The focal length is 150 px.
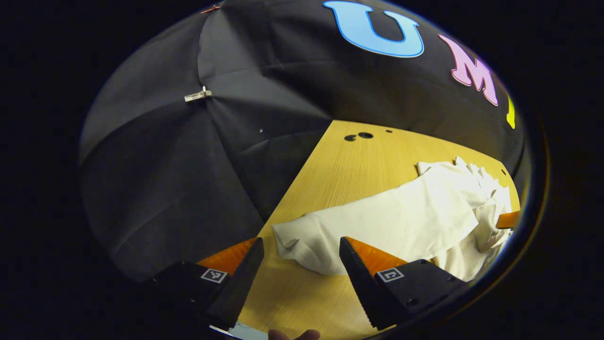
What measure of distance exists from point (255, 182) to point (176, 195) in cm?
31.0

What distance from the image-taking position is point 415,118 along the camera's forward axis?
432 millimetres

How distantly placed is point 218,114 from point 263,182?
0.34m

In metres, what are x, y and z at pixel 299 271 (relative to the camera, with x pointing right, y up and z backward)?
(-0.002, -0.144, -0.159)

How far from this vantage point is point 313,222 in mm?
210

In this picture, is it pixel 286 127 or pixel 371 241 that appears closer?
pixel 371 241

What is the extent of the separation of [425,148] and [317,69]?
485 mm

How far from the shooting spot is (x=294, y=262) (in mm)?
171

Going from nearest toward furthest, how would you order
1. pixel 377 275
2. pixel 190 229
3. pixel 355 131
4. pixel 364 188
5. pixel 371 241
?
pixel 377 275, pixel 371 241, pixel 364 188, pixel 190 229, pixel 355 131

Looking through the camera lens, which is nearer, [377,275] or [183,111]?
[377,275]

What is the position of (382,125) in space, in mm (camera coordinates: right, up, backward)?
(343, 229, -541)

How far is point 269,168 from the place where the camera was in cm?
58.4

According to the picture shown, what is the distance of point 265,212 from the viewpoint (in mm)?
636

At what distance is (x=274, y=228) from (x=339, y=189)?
14.8 centimetres

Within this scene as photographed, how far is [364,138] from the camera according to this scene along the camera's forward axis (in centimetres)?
45.8

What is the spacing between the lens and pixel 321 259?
0.17 metres

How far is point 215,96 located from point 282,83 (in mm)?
242

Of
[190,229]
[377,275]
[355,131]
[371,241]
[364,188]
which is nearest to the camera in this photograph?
[377,275]

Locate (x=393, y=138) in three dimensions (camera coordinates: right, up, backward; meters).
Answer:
(0.333, 0.145, -0.457)

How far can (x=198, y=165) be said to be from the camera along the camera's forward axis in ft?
1.33

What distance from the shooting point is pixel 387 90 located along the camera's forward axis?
15.86 inches

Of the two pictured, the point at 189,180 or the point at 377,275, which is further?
the point at 189,180

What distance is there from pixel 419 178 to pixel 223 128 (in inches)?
23.78
